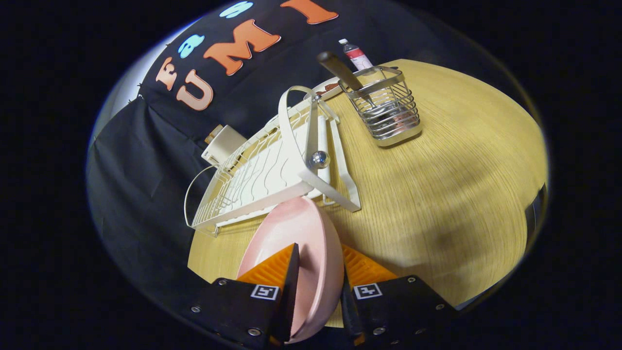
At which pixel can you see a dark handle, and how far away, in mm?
[340,70], 92 mm

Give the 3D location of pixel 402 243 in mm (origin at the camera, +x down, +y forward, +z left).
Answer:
(64, 118, -78)

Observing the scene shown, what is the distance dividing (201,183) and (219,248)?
826 millimetres

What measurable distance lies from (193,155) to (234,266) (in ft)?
3.297

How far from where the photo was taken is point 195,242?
17.66 inches

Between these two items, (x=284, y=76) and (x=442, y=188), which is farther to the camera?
(x=284, y=76)

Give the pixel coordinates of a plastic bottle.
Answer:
(357, 54)

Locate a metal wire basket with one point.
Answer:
[388,112]

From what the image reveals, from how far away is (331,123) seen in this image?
0.271 meters

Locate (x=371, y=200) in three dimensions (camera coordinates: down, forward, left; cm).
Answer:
(2.3, 15.8, -5.9)

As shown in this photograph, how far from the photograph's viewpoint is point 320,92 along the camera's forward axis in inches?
18.18

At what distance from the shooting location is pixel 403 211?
133 millimetres

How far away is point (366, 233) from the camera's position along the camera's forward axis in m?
0.143

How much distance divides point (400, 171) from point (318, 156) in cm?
9.9

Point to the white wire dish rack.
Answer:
[262, 170]

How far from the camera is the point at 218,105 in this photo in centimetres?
66.4

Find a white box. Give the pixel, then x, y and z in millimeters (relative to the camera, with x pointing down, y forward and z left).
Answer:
[223, 143], at (-174, 550, 372)

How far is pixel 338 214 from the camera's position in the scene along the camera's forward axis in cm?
17.1

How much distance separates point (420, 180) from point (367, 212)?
0.068 meters

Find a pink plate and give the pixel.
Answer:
(301, 233)

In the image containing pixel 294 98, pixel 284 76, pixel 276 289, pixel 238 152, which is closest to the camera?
pixel 276 289

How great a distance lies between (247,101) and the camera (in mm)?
666

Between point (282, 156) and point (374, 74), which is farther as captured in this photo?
point (282, 156)
